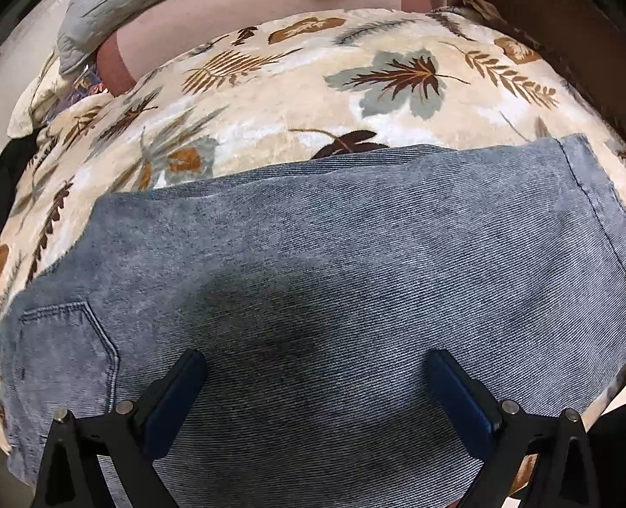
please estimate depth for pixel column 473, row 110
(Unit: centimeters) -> 17.8 cm.
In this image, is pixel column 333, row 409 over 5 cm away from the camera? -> Yes.
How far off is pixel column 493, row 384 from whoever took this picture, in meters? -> 0.087 m.
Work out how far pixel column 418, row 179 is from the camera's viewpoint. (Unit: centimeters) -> 13.2 cm.
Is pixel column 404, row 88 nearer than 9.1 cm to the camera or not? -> No.
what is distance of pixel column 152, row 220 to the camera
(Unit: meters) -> 0.154 m.
